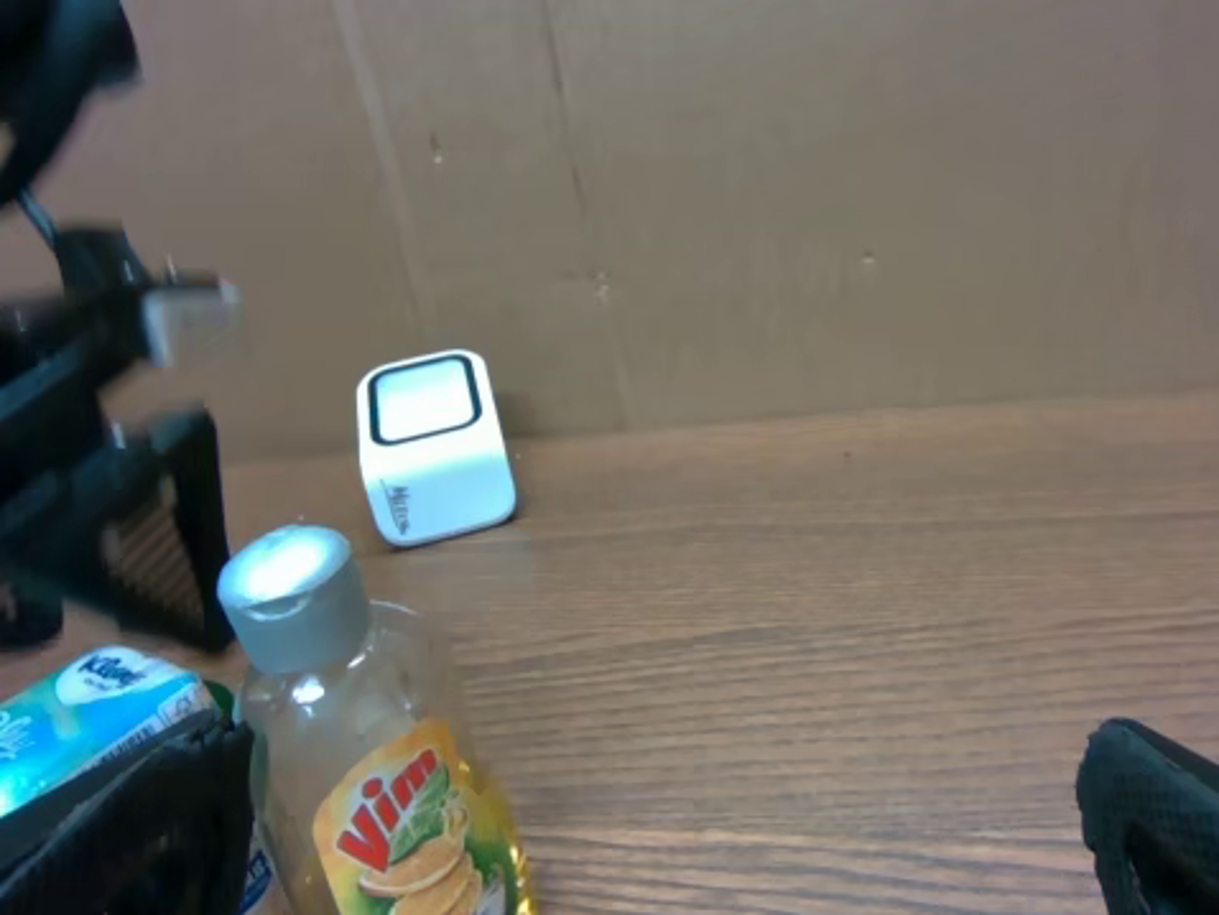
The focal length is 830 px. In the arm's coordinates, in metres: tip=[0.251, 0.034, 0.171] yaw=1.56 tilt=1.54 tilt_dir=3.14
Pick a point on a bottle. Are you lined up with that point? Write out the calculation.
Bottle: at (383, 819)
Where the gripper would land, going straight down: below the picture
Gap right in the picture ≈ -0.093 m
Gap up in the picture ≈ 0.079 m
Picture right, in the arm's axes = (cos(yaw), sin(yaw)) = (cos(1.56), sin(1.56)) = (0.011, 1.000)
Picture up, in the arm's axes = (-sin(yaw), cos(yaw)) = (-1.000, 0.011)
Move = gap right × picture right + gap up × picture up = -0.093 × (0.011, 1.000) + 0.079 × (-1.000, 0.011) = (-0.080, -0.092) m
Goal = tip + move = (0.251, 0.034) + (-0.080, -0.092) = (0.171, -0.058) m
Length of the move = √((-0.080)² + (-0.092)²) = 0.122 m
Lined up (within 0.02 m)? 0.122 ≥ 0.02, so no
